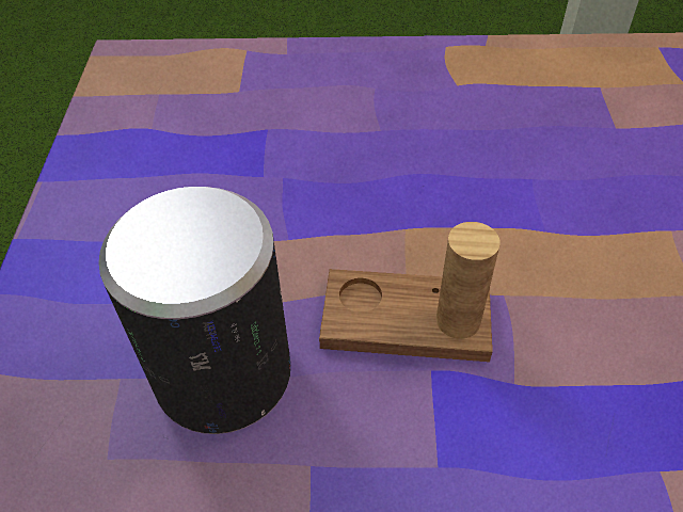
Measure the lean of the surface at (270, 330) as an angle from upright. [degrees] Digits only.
0

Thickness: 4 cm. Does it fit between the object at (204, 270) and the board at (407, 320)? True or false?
false

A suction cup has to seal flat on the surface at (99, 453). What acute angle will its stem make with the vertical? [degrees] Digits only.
0

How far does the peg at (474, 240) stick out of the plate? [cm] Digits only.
7

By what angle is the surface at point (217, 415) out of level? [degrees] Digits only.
90

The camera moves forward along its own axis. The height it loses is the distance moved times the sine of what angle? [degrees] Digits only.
50

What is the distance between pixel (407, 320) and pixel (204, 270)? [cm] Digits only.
14

